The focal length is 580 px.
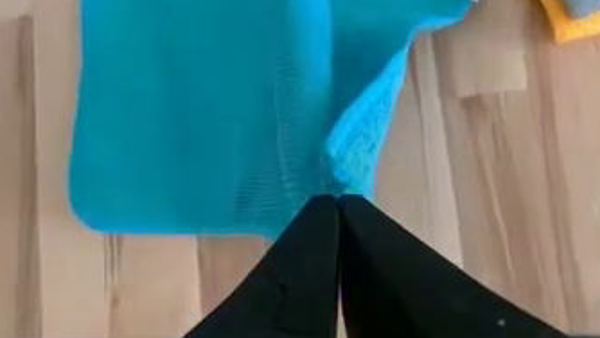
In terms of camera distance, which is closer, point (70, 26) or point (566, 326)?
point (566, 326)

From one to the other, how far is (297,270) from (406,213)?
8.80 inches

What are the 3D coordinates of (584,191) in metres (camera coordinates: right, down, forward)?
(0.136, 0.010, 0.284)

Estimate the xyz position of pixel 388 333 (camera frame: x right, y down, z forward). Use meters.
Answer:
(0.011, 0.020, 0.074)

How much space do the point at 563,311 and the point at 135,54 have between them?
248 mm

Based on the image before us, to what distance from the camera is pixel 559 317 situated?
281 mm

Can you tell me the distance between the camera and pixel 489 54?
0.960ft

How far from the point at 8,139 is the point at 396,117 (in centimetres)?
21.2

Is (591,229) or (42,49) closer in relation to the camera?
(591,229)

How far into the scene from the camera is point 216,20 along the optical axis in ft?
0.97

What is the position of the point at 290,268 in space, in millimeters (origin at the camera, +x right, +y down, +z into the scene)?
(-1, 13, 76)

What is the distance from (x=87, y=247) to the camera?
308 mm

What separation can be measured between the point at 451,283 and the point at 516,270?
0.23 metres

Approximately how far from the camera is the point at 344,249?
89 mm

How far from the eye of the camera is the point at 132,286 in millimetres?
304

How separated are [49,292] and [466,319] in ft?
0.96

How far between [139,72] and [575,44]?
8.81 inches

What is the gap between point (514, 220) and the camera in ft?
0.94

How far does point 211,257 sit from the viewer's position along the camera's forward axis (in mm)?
301

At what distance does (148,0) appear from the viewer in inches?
12.07

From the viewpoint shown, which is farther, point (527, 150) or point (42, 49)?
point (42, 49)
